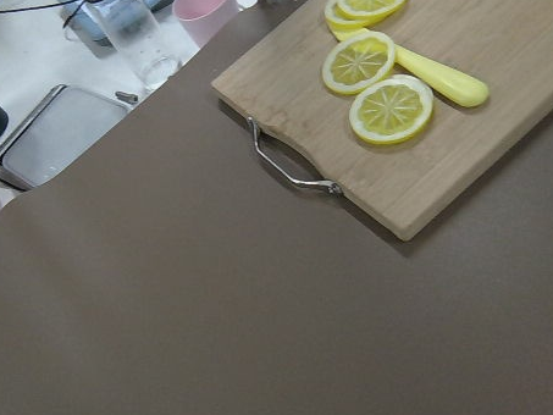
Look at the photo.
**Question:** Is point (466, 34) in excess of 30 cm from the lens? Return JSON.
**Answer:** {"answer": true}

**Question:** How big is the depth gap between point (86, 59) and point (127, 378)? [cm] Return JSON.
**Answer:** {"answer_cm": 43.5}

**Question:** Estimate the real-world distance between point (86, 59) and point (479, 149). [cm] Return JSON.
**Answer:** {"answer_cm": 64.1}

